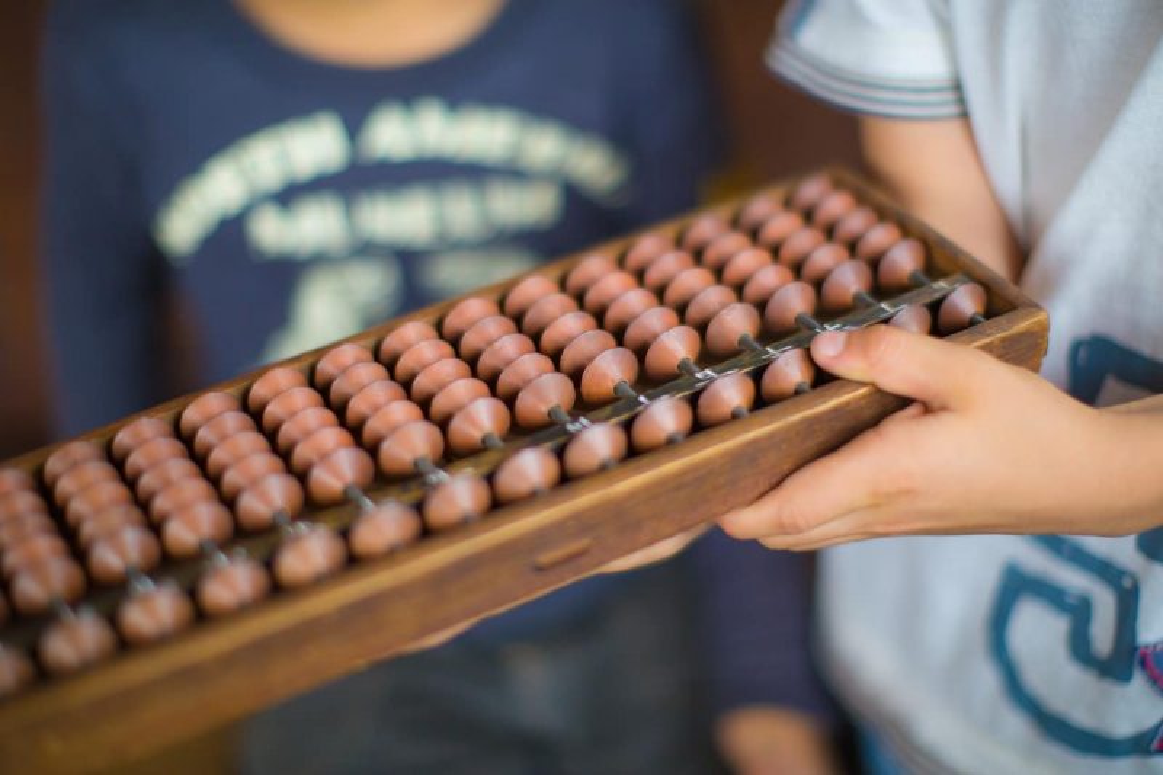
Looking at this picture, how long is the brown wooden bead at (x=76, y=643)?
It comes to about 0.7 in.
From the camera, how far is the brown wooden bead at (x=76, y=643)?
16.2 in or so.
